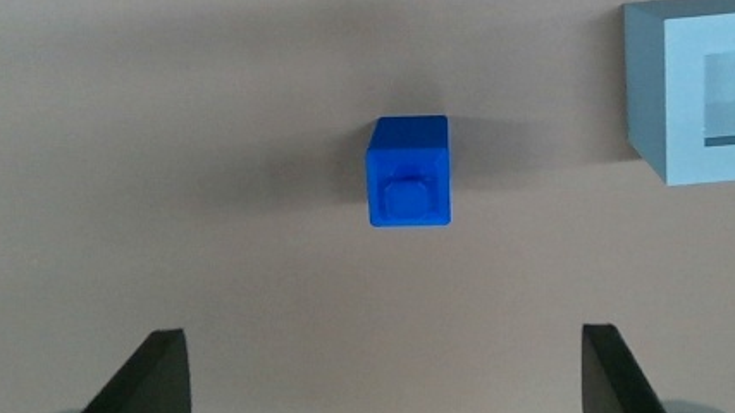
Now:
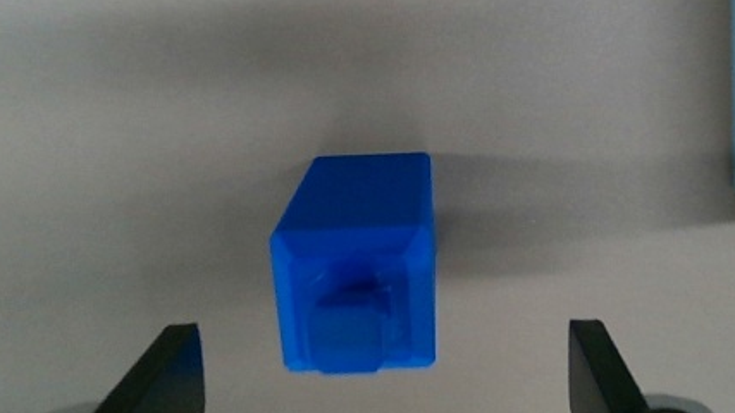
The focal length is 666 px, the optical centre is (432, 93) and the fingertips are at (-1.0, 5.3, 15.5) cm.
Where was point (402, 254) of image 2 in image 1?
[434, 163]
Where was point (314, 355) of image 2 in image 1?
[388, 214]
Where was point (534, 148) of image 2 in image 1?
[509, 114]
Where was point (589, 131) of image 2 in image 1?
[542, 105]
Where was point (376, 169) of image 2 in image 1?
[416, 123]
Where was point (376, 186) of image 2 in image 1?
[417, 131]
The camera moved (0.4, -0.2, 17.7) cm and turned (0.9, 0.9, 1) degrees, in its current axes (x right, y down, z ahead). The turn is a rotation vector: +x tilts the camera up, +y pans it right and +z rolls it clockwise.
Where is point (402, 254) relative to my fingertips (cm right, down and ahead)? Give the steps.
Same point in image 1: (434, 163)
Lens distortion: small
Corrected for the turn = (434, 163) rotated by (-0.9, -0.9, -1) degrees = (425, 174)
Parallax in y = 174 - 254 = -80 px
Pixels from centre = 174 - 93 = 81 px
Depth = (focal length × move down - pixels from centre × move ahead) / parallax = (666 × (-0.2) - 81 × 17.7) / (-80) = (-133.2 - 1433.7) / (-80) = -1566.9 / (-80) = 19.6 cm
Right of the camera = (x - centre x) × depth / focal length = (402 - 432) × 19.6 / 666 = -0.9 cm
Down from the camera = (y - centre y) × depth / focal length = (254 - 93) × 19.6 / 666 = 4.7 cm
From the fingertips = (right, down, depth) - fingertips = (-0.9, 4.7, 19.6) - (-1.0, 5.3, 15.5) = (0.1, -0.6, 4.1) cm
If I closed now, would that point be between the fingertips? no
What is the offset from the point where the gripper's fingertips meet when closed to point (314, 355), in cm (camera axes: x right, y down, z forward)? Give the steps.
Same point in image 1: (388, 214)
Lens distortion: small
Corrected for the turn = (388, 214) rotated by (-0.9, -0.9, -1) degrees = (380, 226)
Parallax in y = 226 - 355 = -129 px
Pixels from centre = 226 - 93 = 133 px
Depth = (focal length × move down - pixels from centre × move ahead) / parallax = (666 × (-0.2) - 133 × 17.7) / (-129) = (-133.2 - 2354.1) / (-129) = -2487.3 / (-129) = 19.3 cm
Right of the camera = (x - centre x) × depth / focal length = (314 - 432) × 19.3 / 666 = -3.4 cm
Down from the camera = (y - centre y) × depth / focal length = (355 - 93) × 19.3 / 666 = 7.6 cm
From the fingertips = (right, down, depth) - fingertips = (-3.4, 7.6, 19.3) - (-1.0, 5.3, 15.5) = (-2.4, 2.3, 3.8) cm
If I closed now, would that point be between the fingertips? no
